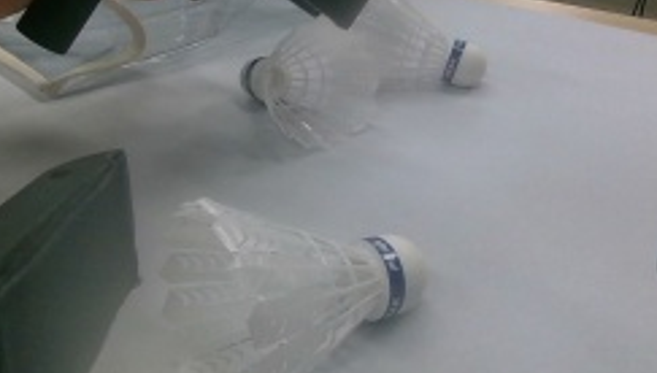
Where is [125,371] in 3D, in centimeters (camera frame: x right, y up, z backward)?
(-6.1, -5.5, -18.4)

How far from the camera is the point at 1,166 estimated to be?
0.947ft

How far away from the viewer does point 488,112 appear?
12.35 inches

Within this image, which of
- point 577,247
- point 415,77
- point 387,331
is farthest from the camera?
point 415,77

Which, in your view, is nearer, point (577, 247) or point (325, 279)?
point (325, 279)

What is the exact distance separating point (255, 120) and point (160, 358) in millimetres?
158

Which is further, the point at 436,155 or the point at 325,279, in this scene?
the point at 436,155

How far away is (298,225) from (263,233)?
0.083 metres

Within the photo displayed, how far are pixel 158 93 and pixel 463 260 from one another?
0.718ft

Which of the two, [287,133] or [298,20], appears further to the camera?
[298,20]

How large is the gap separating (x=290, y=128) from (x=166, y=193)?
7.5 centimetres

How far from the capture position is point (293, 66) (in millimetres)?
304

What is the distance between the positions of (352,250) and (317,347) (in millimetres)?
33

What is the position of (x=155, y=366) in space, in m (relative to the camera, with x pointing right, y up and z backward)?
(-0.052, -0.054, -0.185)

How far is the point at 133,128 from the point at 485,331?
21.3cm

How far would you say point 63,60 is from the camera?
0.394 meters

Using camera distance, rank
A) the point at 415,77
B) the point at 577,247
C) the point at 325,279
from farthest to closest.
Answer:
the point at 415,77, the point at 577,247, the point at 325,279

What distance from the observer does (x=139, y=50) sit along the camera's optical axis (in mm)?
371

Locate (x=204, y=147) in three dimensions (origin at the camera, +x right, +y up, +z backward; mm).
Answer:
(-62, 20, -295)

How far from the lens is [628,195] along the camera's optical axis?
245 mm

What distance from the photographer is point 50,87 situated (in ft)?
1.142

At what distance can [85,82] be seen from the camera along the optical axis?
363 millimetres

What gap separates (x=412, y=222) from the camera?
23.7cm
